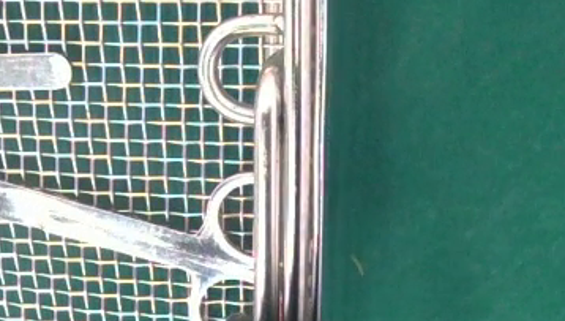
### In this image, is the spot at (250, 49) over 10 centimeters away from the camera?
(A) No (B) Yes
B

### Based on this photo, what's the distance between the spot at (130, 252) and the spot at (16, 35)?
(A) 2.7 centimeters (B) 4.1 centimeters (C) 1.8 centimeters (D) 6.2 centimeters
D

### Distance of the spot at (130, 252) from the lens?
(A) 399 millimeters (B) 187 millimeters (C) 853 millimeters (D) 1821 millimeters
B

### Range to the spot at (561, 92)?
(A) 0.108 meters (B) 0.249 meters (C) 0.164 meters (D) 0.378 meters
C

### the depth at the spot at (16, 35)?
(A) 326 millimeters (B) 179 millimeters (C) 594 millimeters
B

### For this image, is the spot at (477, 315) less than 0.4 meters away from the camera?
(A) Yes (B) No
A

